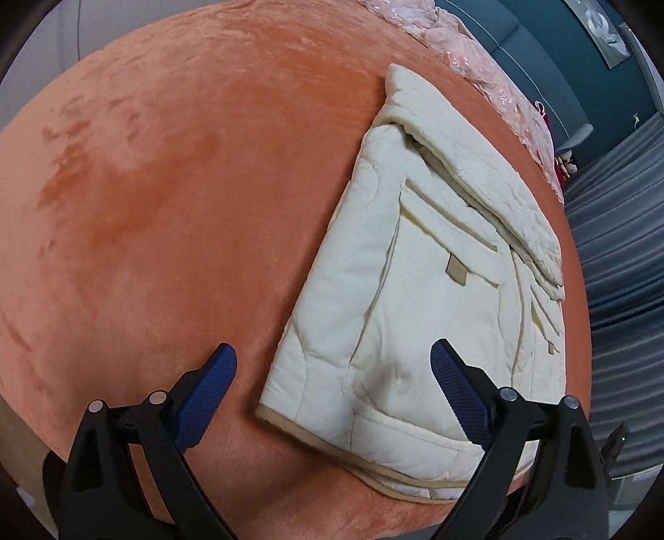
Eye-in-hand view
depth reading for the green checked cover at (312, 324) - no green checked cover visible
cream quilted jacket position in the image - (431, 290)
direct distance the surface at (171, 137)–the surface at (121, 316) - 0.125 metres
